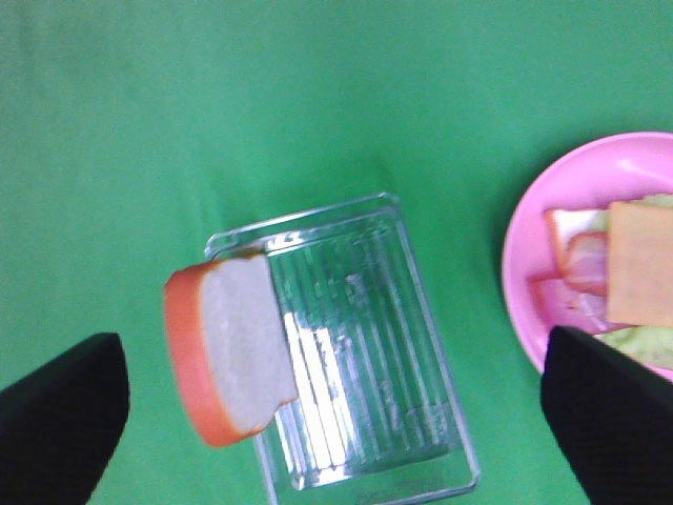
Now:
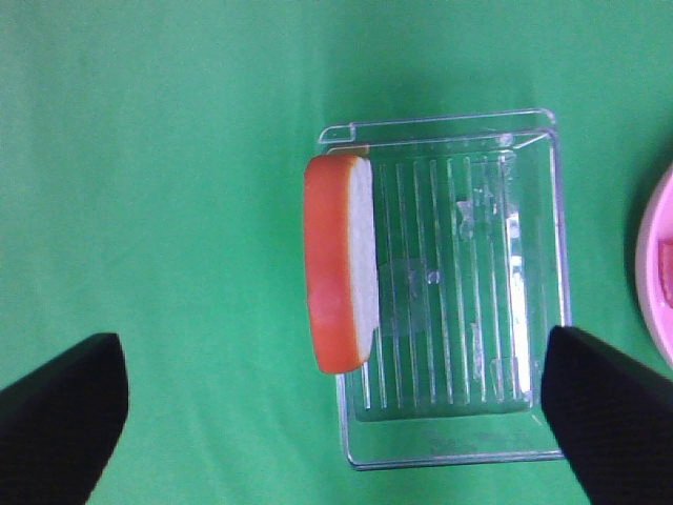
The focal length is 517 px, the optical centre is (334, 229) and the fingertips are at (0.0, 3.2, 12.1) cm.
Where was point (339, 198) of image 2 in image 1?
[191, 301]
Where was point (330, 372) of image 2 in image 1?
[217, 446]
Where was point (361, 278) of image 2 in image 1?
[235, 360]
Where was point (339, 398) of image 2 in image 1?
[263, 468]
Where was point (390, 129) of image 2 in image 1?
[266, 229]
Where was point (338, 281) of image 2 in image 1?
[198, 369]
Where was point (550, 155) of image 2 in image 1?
[401, 228]
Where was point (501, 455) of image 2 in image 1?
[415, 497]
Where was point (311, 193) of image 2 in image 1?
[170, 300]
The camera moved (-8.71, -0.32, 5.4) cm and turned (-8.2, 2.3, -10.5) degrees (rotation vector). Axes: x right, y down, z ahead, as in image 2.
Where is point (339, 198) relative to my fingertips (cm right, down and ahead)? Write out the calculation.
Same point in image 1: (191, 301)
Lens distortion: small
Without the rotation = (191, 301) rotated by (8.2, -2.3, 10.5) degrees = (165, 198)
Shift in x = 165 − 339 = -174 px
Pixels from centre = 165 − 334 = -169 px
Depth = (focal length × move right − pixels from centre × move ahead) / shift = (517 × (-8.71) − (-169) × 5.4) / (-174) = (-4503.07 − (-912.6)) / (-174) = -3590.47 / (-174) = 20.6 cm
Right of the camera = (x − centre x) × depth / focal length = (339 − 334) × 20.6 / 517 = 0.2 cm
Down from the camera = (y − centre y) × depth / focal length = (198 − 229) × 20.6 / 517 = -1.2 cm
From the fingertips = (right, down, depth) − fingertips = (0.2, -1.2, 20.6) − (0.0, 3.2, 12.1) = (0.2, -4.4, 8.5) cm
Is that point where the fingertips would close? no
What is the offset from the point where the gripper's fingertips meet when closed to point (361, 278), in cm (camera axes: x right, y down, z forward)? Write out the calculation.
Same point in image 1: (235, 360)
Lens distortion: small
Without the rotation = (235, 360) rotated by (8.2, -2.3, 10.5) degrees = (201, 263)
Shift in x = 201 − 361 = -160 px
Pixels from centre = 201 − 334 = -133 px
Depth = (focal length × move right − pixels from centre × move ahead) / shift = (517 × (-8.71) − (-133) × 5.4) / (-160) = (-4503.07 − (-718.2)) / (-160) = -3784.87 / (-160) = 23.7 cm
Right of the camera = (x − centre x) × depth / focal length = (361 − 334) × 23.7 / 517 = 1.2 cm
Down from the camera = (y − centre y) × depth / focal length = (278 − 229) × 23.7 / 517 = 2.2 cm
From the fingertips = (right, down, depth) − fingertips = (1.2, 2.2, 23.7) − (0.0, 3.2, 12.1) = (1.2, -1.0, 11.6) cm
Is that point where the fingertips would close? no
